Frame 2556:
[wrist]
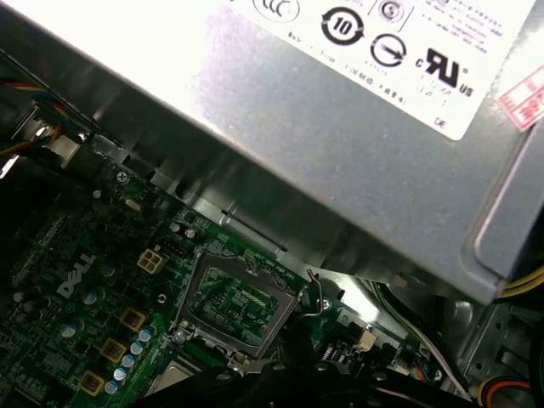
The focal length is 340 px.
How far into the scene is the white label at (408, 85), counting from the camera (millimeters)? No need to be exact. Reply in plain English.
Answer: The distance from the camera to the white label at (408, 85) is 53 mm.
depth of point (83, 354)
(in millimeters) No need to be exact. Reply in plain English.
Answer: Along the camera's viewing axis, point (83, 354) is 177 mm out.
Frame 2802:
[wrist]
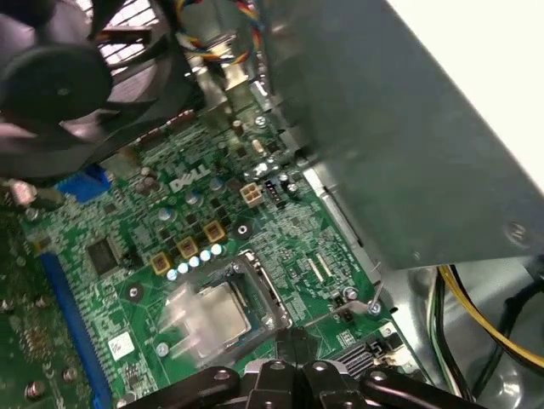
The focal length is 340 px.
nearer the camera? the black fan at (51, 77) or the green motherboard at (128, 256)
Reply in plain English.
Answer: In this photo, of the black fan at (51, 77) and the green motherboard at (128, 256), the one closer to the camera is the black fan.
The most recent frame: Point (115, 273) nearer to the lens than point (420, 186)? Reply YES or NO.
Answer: NO
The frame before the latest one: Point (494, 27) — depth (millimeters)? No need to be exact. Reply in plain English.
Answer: In camera coordinates, point (494, 27) has a depth of 55 mm.
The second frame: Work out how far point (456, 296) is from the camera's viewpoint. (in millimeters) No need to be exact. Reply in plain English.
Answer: The depth of point (456, 296) is 164 mm.
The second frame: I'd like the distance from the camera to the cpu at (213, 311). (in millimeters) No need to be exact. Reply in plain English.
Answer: The estimated depth of the cpu at (213, 311) from the camera is 190 mm.
